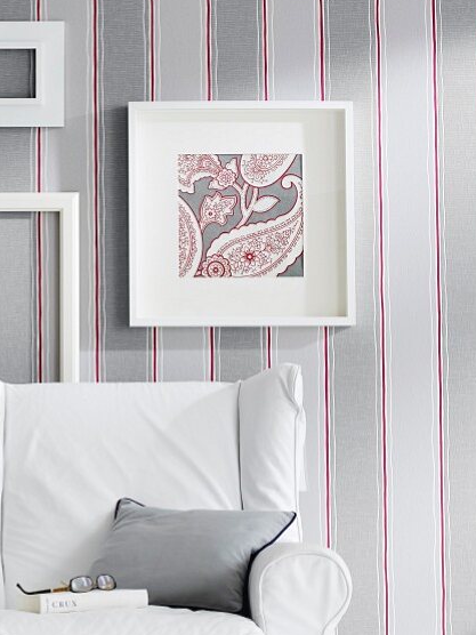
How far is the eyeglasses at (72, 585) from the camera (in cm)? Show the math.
Opposite edges: (17, 589), (116, 582)
Real span ≈ 20.3 cm
Span in the image = √((116 - 17)² + (589 - 582)²) = 99 px
Focal length ≈ 1150 px
Depth = focal length · real span / span in the image = 1150 · 20.3 / 99 = 235.8 cm
